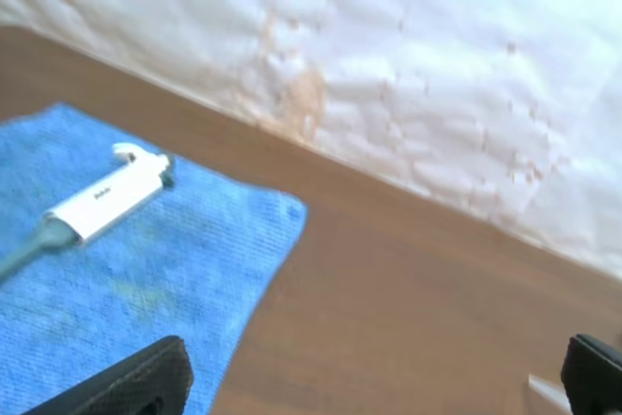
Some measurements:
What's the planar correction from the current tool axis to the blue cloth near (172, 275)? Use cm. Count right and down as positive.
-16.5, 10.3

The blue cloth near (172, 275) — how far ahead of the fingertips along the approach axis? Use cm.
17.1

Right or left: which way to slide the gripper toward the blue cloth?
left

